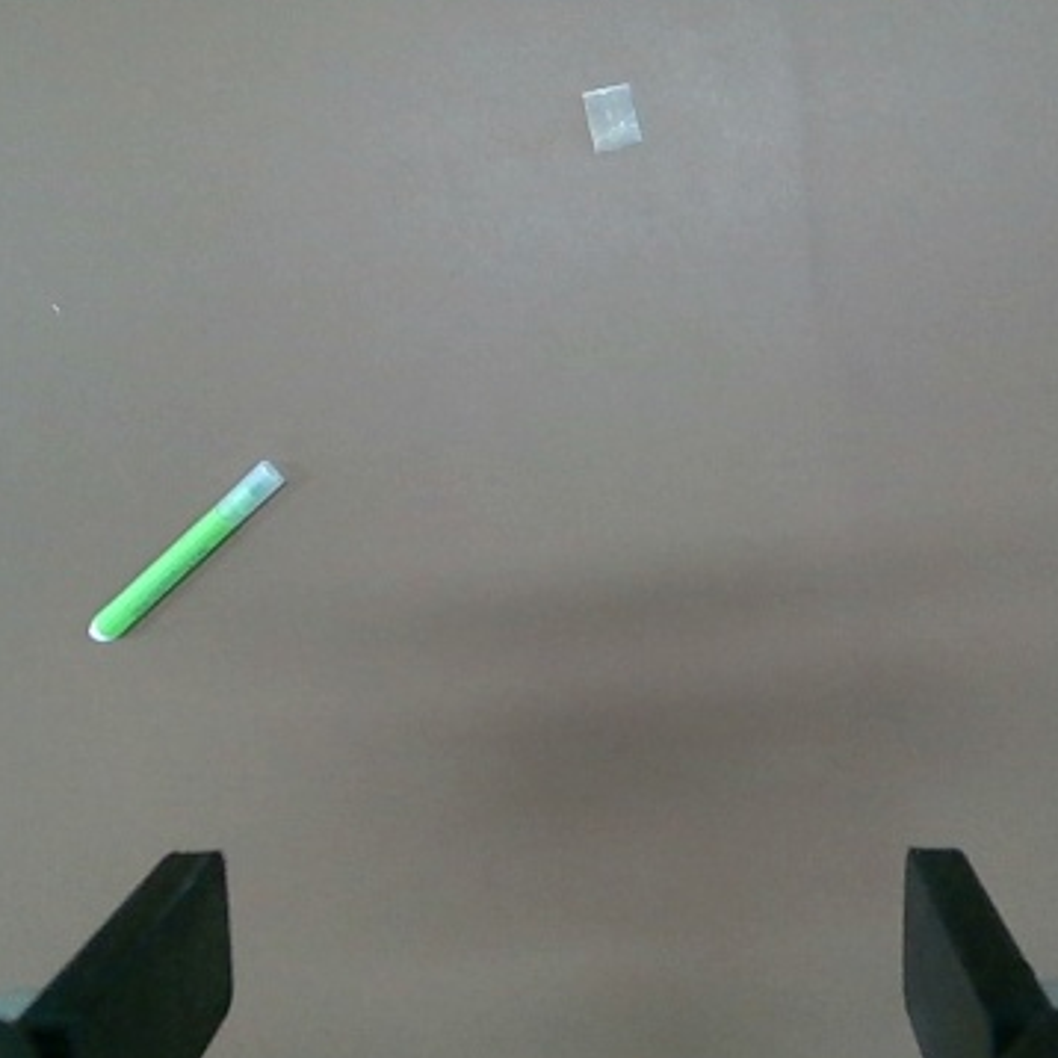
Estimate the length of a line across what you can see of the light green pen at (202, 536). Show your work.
True span: about 13.4 cm
Edges: (94, 638), (275, 469)
Span in pixels = sqrt((275 - 94)^2 + (638 - 469)^2) = 248 px
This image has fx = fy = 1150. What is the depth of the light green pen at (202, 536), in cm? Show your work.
Distance = focal length * true span / span in pixels = 1150 * 13.4 / 248 = 62.1 cm
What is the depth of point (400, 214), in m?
0.582
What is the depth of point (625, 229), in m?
0.578
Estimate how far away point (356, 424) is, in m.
0.594
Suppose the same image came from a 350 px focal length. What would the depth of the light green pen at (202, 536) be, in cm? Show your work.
Distance = focal length * true span / span in pixels = 350 * 13.4 / 248 = 18.9 cm
